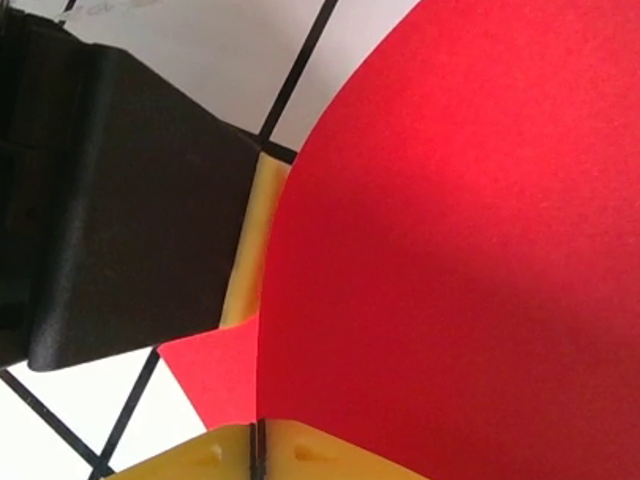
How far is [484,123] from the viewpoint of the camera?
0.455ft

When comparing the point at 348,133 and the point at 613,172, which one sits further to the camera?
the point at 348,133

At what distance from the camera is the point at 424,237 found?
0.139 metres

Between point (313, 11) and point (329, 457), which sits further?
point (313, 11)

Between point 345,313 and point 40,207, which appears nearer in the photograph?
point 40,207

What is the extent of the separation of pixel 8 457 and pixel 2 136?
4.98 inches

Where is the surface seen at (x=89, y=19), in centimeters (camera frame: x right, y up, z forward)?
(-8.0, 7.6, 20.7)

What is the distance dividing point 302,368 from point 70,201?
6.6 cm

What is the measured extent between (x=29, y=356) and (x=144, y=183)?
0.038 m

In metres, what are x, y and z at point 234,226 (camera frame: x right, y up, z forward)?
(-0.016, 0.003, 0.118)

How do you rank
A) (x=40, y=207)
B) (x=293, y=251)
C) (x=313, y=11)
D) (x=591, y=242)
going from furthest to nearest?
(x=313, y=11) > (x=293, y=251) > (x=591, y=242) > (x=40, y=207)

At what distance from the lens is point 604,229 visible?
12.7 centimetres

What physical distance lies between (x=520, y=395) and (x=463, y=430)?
1.3 cm

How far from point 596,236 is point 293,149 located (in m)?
0.075

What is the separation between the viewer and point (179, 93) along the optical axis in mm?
107

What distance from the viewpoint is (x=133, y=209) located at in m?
0.107

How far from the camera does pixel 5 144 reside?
0.099 metres

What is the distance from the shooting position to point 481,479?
0.127 meters

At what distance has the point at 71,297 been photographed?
104 millimetres

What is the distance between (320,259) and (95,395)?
82 millimetres

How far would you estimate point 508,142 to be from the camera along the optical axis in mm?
136

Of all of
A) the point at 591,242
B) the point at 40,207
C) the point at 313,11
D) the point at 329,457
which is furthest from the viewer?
the point at 313,11

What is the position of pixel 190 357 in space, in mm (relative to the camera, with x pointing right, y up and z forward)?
(-34, -31, 163)
